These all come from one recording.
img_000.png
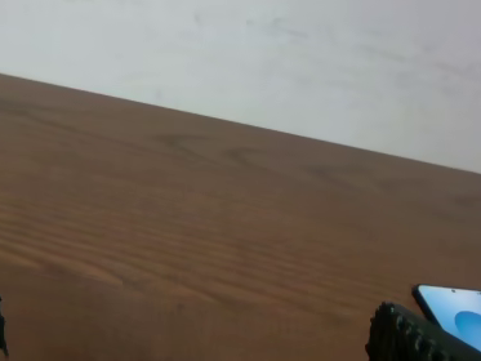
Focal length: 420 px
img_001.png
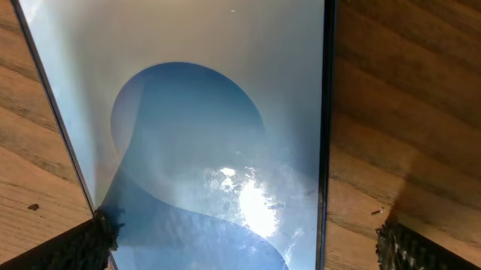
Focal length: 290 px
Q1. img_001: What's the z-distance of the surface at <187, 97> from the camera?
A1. about 0.080 m

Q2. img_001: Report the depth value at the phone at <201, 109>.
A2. about 0.081 m

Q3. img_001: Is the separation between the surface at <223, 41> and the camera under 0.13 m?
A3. yes

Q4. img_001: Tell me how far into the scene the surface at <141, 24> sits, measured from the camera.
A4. about 0.075 m

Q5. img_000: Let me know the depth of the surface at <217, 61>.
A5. about 0.577 m

